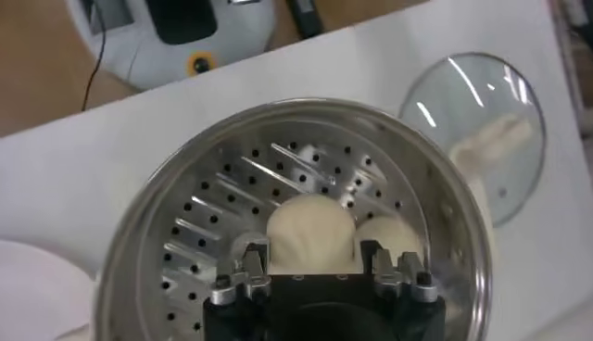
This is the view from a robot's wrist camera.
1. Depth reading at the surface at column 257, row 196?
27.5 centimetres
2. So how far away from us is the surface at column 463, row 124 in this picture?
49.9 centimetres
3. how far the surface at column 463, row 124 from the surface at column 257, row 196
39.2 centimetres
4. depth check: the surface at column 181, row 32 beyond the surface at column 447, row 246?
Yes
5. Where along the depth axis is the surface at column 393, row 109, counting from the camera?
47.1 centimetres
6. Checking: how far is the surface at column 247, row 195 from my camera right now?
27.3 centimetres
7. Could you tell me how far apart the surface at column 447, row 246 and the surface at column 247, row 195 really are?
18.9 centimetres
